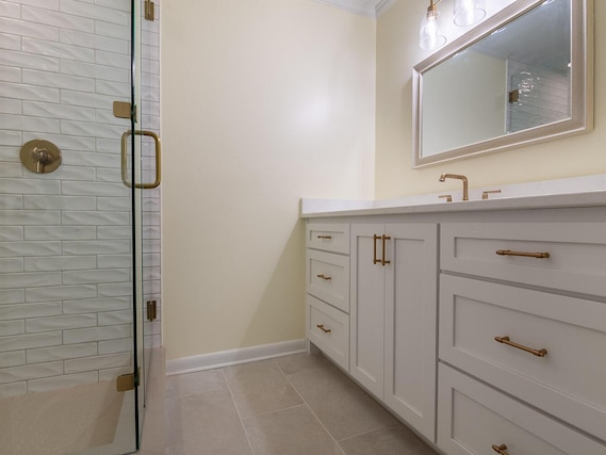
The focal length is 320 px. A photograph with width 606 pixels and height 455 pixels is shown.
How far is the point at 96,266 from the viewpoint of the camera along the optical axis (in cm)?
147

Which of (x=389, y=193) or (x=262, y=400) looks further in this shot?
(x=389, y=193)

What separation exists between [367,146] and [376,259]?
3.92ft

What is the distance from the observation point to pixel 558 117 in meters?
1.17

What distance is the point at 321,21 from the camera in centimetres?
207

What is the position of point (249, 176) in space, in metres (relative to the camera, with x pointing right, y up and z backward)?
(-0.31, 0.30, -1.91)

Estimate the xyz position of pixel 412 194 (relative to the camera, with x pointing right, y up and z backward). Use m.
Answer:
(0.67, 0.20, -1.91)

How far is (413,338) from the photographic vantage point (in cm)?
108

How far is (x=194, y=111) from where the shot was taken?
1.79 metres

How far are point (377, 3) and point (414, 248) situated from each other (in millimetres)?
1917

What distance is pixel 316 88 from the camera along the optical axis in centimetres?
207

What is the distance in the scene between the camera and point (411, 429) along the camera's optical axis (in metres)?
1.24

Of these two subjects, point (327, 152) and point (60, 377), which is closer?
point (60, 377)

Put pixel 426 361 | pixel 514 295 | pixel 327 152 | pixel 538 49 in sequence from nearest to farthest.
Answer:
pixel 514 295 < pixel 426 361 < pixel 538 49 < pixel 327 152

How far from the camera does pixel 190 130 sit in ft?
5.86

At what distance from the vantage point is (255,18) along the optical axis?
191cm

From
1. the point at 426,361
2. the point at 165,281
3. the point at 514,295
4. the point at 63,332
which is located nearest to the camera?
the point at 514,295

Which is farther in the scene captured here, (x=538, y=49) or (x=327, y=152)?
(x=327, y=152)

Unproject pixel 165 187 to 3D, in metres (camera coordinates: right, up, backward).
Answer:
(-0.74, 0.22, -1.74)

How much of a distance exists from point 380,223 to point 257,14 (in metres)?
1.53

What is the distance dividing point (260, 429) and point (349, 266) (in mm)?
756

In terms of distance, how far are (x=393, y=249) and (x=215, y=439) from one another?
0.97 metres

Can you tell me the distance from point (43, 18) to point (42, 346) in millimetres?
1424
